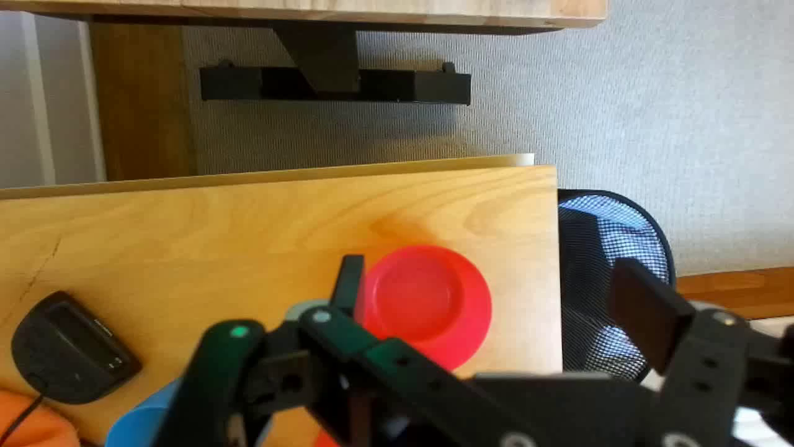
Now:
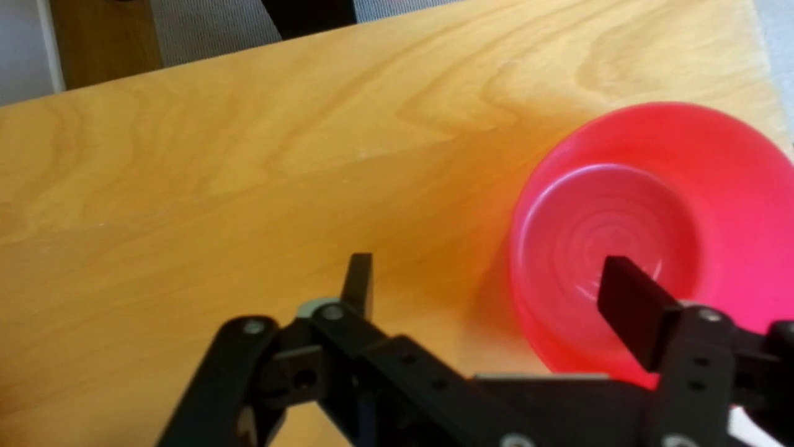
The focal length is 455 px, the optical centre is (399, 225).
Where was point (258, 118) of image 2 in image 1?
[298, 218]
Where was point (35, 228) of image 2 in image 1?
[175, 256]
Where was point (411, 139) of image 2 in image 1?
[374, 241]
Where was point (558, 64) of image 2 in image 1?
[454, 215]
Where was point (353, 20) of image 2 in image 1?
[356, 68]
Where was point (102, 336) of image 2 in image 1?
[205, 314]
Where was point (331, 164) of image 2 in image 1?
[332, 247]
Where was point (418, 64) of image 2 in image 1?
[384, 203]
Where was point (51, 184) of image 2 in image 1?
[186, 235]
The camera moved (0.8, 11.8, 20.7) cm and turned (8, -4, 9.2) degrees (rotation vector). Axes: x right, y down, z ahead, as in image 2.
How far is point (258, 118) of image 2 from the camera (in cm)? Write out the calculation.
Match in image 1: (298, 218)
Lens distortion: small
With the camera's turn undone = (298, 218) rotated by (-8, 4, -9.2) degrees = (335, 295)
Shift in y = 295 - 118 = 177 px
Pixels from centre = 295 - 225 = 70 px
Depth = (focal length * move down - pixels from centre * move ahead) / shift = (455 * 11.8 - 70 * 20.7) / 177 = (5369 - 1449) / 177 = 3920 / 177 = 22.1 cm
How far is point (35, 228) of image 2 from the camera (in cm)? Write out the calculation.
Match in image 1: (175, 256)
Lens distortion: small
With the camera's turn undone = (175, 256) rotated by (-8, 4, -9.2) degrees = (221, 352)
Shift in x = 221 - 35 = 186 px
Pixels from centre = 221 - 399 = -178 px
Depth = (focal length * move right - pixels from centre * move ahead) / shift = (455 * 0.8 - (-178) * 20.7) / 186 = (364 - (-3684.6)) / 186 = 4048.6 / 186 = 21.8 cm
